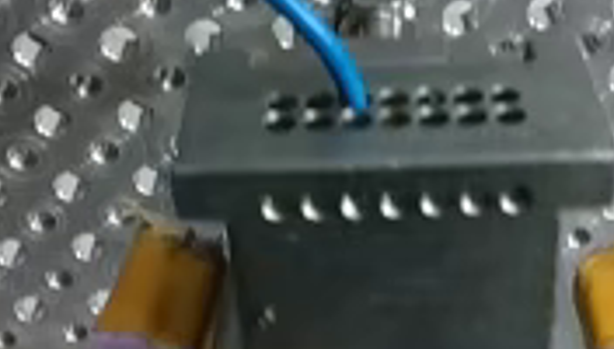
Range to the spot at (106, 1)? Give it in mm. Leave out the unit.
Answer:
241
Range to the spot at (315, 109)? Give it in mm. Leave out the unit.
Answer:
120
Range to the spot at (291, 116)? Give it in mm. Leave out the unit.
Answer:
120
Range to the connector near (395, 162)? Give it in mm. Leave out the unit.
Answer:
114
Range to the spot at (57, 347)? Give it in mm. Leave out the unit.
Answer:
304
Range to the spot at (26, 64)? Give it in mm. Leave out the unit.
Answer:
250
